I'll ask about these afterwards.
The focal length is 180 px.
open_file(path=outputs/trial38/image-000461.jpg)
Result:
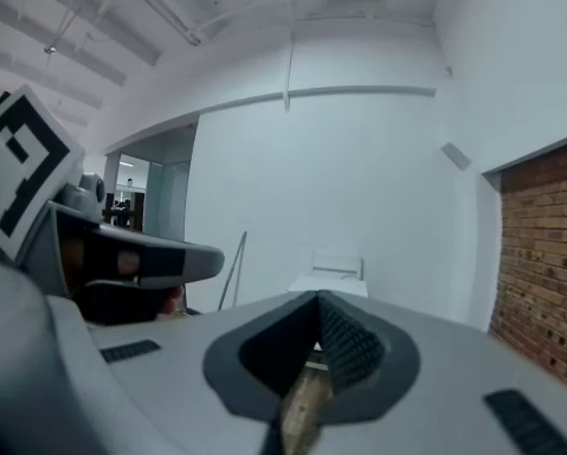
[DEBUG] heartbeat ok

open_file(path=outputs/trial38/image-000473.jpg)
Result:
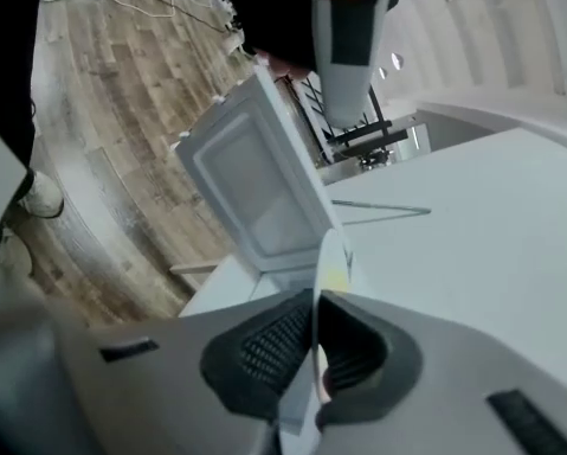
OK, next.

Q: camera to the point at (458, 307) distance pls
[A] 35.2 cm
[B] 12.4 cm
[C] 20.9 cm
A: A
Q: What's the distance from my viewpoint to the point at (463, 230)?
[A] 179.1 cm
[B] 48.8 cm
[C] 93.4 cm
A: B
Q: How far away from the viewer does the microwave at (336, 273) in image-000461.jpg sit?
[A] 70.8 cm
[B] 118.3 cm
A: B
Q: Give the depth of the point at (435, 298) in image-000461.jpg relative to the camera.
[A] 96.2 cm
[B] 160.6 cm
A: A
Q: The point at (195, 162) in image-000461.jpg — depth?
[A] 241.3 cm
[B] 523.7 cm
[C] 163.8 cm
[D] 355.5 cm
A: C
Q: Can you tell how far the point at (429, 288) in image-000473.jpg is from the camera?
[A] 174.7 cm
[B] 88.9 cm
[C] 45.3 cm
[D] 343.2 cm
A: C
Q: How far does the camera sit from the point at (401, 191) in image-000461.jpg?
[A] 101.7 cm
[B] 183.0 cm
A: A
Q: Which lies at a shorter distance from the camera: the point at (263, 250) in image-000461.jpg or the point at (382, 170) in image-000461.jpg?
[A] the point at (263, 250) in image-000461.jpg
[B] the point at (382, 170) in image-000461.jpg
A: B
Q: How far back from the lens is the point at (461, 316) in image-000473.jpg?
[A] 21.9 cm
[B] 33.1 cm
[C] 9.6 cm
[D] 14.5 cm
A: B
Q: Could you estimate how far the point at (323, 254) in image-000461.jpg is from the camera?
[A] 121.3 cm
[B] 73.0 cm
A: A
